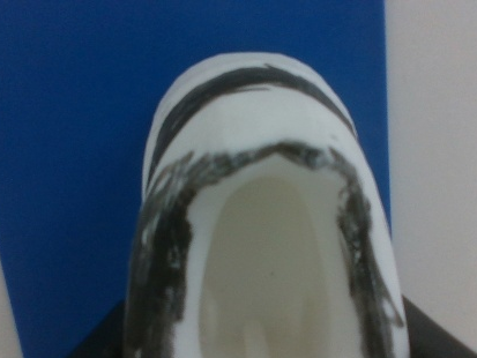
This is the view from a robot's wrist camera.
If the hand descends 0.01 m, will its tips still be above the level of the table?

Yes.

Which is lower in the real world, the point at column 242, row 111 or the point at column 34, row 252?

The point at column 34, row 252.

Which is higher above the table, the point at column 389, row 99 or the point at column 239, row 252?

The point at column 239, row 252.

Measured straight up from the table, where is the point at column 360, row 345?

0.051 m.

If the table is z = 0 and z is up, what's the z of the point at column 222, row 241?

0.048 m.

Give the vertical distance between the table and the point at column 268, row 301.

0.047 m.

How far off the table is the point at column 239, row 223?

0.048 m.

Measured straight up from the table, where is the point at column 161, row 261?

0.056 m.

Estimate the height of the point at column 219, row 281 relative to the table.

0.048 m.

